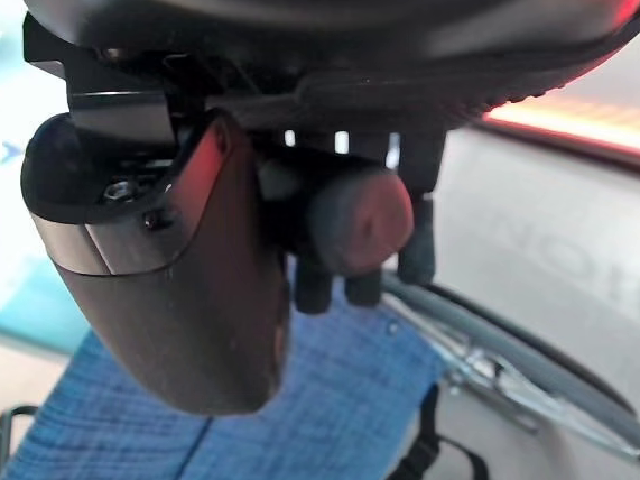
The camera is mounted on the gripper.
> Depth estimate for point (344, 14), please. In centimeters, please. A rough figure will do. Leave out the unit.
4
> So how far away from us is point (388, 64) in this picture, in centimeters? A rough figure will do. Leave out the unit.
5
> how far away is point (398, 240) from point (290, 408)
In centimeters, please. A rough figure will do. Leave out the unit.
22
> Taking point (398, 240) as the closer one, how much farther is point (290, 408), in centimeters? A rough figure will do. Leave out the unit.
17
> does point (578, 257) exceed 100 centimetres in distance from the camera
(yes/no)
no
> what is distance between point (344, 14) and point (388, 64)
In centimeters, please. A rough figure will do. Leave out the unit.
1
